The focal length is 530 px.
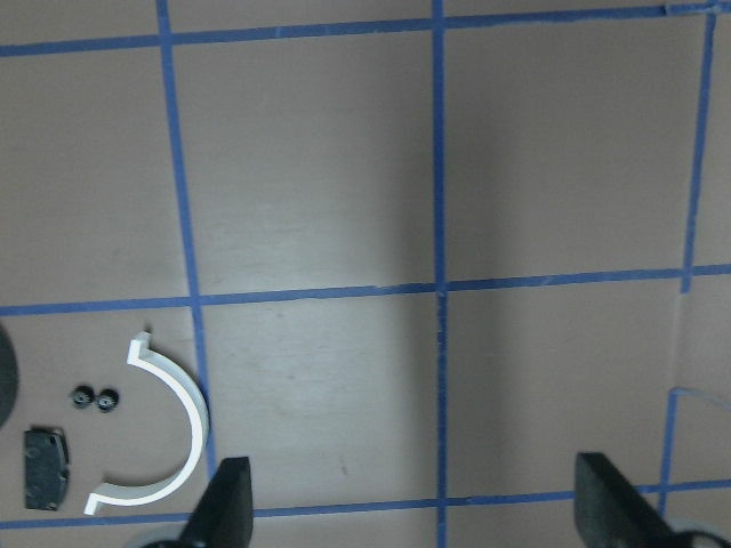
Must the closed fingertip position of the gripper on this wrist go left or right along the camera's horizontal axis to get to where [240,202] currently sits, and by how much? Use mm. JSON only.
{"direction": "left", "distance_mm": 132}

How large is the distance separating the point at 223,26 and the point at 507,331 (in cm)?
38.7

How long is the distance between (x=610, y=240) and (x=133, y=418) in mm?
508

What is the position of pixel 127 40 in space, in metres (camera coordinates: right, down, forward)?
(-0.211, -0.207, 0.463)

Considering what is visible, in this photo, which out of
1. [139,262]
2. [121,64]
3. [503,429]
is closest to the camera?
[121,64]

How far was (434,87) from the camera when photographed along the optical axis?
47.7 centimetres

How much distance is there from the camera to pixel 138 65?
1.534 ft

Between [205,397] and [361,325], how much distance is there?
176 millimetres

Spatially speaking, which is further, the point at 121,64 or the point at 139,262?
the point at 139,262

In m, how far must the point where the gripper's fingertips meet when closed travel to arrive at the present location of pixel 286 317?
0.373

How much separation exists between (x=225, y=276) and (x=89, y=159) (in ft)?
0.530

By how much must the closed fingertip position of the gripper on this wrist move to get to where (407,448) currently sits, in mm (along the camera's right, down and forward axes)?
(28, 123, 395)

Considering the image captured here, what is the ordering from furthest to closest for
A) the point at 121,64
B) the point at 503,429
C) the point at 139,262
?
the point at 503,429
the point at 139,262
the point at 121,64

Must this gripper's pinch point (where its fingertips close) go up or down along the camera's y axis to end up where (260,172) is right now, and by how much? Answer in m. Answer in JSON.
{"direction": "up", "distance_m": 0.153}

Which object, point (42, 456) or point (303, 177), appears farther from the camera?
point (42, 456)

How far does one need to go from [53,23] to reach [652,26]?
52.8 cm

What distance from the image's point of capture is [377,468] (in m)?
0.559

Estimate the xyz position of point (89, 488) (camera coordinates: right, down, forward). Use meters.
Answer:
(-0.294, 0.224, 0.558)

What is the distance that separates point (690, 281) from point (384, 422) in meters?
0.336

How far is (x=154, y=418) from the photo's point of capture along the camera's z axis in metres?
0.542

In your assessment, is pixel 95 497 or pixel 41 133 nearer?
pixel 41 133

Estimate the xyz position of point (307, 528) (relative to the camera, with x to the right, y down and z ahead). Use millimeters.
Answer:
(-66, 273, 573)

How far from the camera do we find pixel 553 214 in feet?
1.654

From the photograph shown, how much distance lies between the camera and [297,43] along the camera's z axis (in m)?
0.467

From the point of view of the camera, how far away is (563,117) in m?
0.486

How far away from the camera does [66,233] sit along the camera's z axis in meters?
0.499

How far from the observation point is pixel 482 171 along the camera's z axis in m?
0.494
